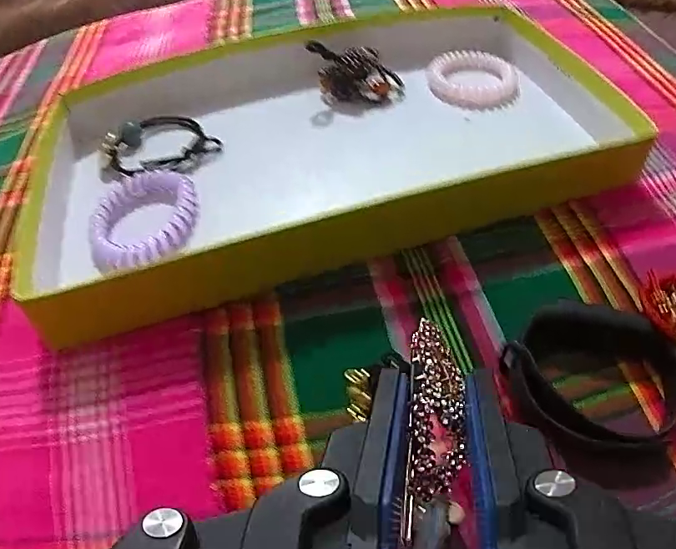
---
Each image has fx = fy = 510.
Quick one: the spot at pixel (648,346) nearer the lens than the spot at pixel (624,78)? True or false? true
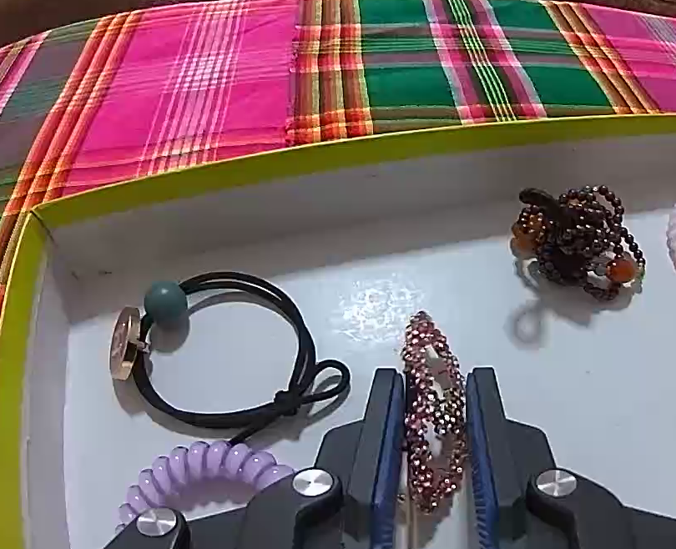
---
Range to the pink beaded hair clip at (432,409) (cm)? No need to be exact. 12
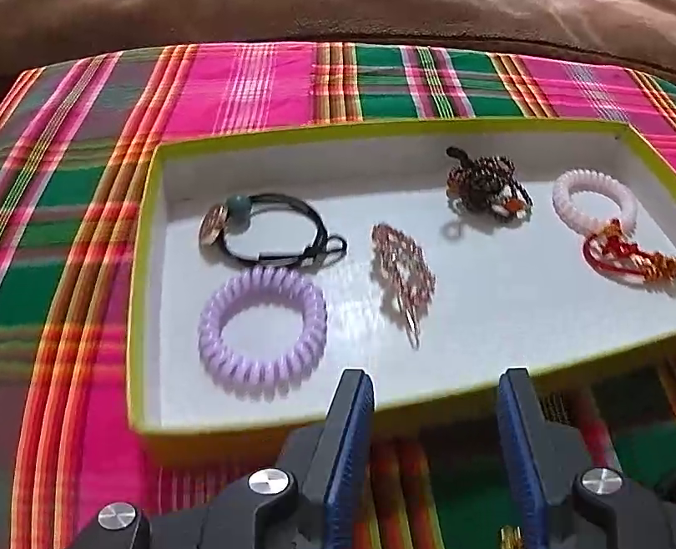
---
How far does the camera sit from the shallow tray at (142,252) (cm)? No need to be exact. 20
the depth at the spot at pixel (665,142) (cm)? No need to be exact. 32
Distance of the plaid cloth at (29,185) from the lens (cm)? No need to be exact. 26
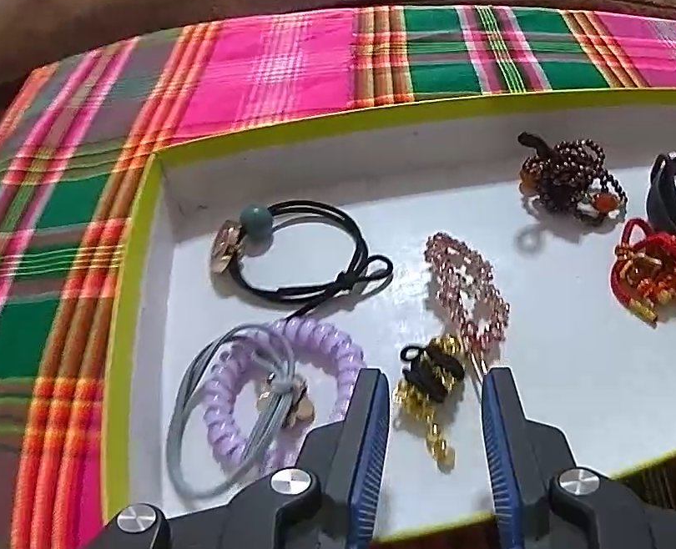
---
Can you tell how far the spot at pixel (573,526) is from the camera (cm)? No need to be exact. 7
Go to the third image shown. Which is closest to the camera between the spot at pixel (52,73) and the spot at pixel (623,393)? spot at pixel (623,393)
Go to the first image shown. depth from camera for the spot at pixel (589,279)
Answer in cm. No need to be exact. 19
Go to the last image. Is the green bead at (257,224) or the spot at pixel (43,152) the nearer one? green bead at (257,224)
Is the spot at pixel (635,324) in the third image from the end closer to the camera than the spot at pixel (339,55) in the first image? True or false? true
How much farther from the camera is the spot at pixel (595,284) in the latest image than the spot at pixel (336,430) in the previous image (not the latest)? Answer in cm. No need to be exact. 7
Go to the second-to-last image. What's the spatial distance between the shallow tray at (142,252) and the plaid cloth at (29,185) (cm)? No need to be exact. 13
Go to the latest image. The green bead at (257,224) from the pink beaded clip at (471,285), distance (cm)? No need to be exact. 8
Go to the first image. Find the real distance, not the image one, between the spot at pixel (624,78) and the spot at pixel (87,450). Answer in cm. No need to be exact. 36
